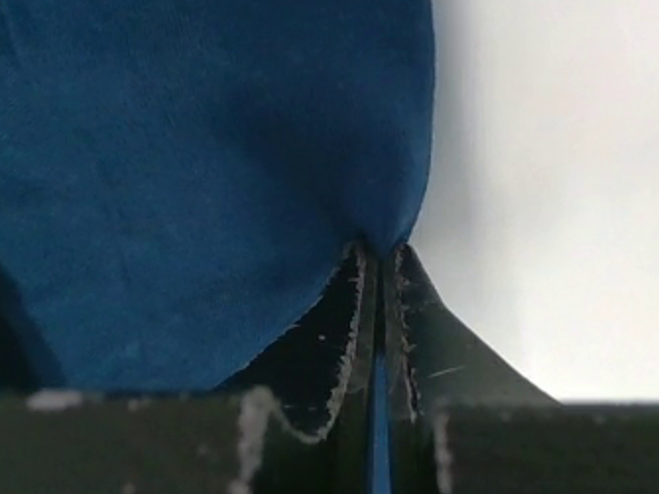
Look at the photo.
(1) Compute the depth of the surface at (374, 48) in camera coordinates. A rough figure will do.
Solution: roughly 14 centimeters
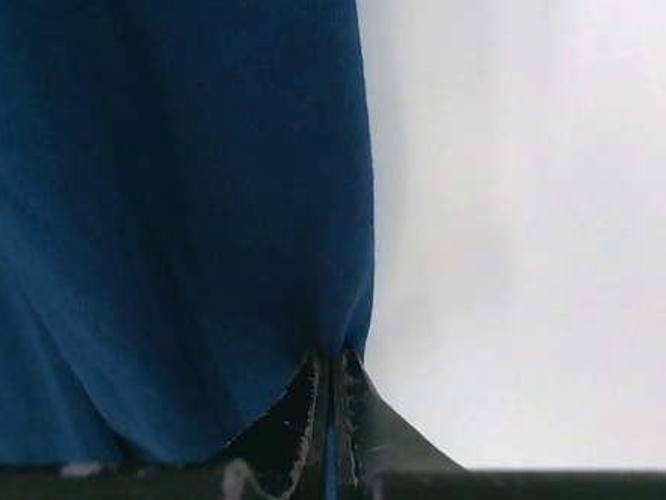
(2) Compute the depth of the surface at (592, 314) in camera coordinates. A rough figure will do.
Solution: roughly 15 centimeters
